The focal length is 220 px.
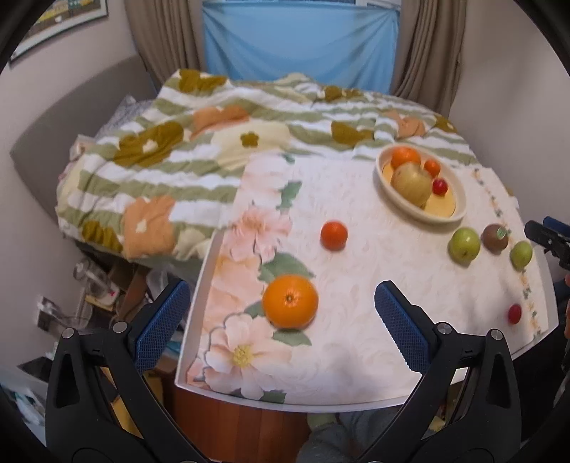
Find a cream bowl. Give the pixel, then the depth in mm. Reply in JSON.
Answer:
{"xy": [460, 199], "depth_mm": 317}

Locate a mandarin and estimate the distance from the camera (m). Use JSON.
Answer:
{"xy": [334, 235], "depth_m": 0.271}

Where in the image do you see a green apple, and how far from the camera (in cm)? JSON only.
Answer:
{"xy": [463, 245], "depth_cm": 23.8}

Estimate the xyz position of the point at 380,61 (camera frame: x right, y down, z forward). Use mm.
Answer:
(684, -1099, 1144)

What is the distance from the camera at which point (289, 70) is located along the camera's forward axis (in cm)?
128.1

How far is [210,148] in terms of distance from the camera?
715 mm

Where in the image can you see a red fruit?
[514,313]

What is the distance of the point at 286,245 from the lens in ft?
0.967

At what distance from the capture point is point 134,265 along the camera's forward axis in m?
0.777

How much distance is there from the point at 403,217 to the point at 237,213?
0.867ft

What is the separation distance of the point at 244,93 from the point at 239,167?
373 mm

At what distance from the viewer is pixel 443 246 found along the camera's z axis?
28.1 cm

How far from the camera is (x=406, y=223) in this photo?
1.017 ft

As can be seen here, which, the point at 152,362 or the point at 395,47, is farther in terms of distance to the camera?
the point at 395,47

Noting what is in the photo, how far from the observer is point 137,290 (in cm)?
69.3

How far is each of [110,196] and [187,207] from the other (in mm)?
359

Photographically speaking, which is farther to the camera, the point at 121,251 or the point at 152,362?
the point at 121,251

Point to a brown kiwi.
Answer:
(495, 238)

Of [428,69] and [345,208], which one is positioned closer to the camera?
[345,208]

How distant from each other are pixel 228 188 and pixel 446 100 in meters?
1.515

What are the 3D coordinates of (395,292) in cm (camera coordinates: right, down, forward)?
(5.4, 3.6, 9.2)

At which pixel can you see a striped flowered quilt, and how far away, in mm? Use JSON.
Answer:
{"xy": [160, 167], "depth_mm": 712}

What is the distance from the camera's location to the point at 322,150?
734mm
